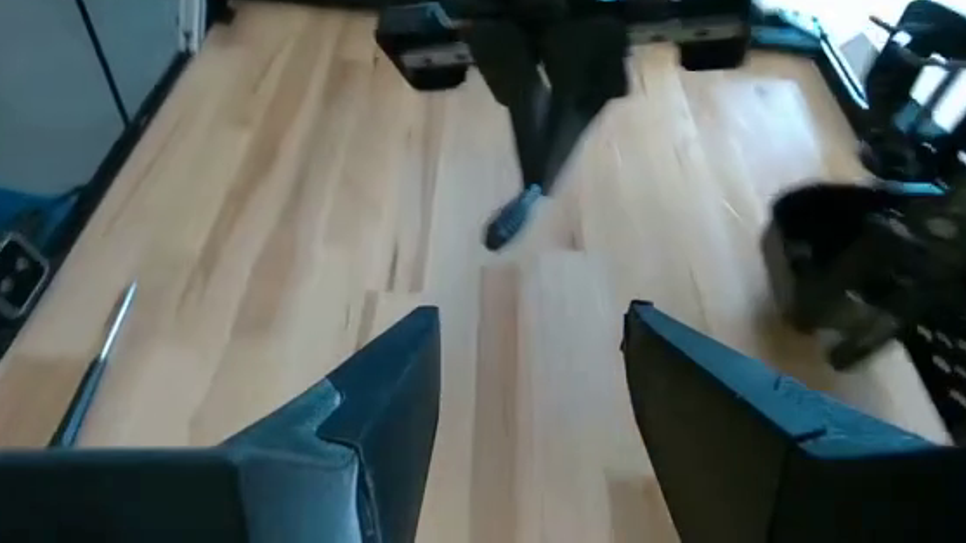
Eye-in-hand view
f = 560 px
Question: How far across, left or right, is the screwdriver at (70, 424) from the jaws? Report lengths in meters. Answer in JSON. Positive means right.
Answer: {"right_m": -0.268}

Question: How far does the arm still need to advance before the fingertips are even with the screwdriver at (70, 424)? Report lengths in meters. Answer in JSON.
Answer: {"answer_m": 0.185}

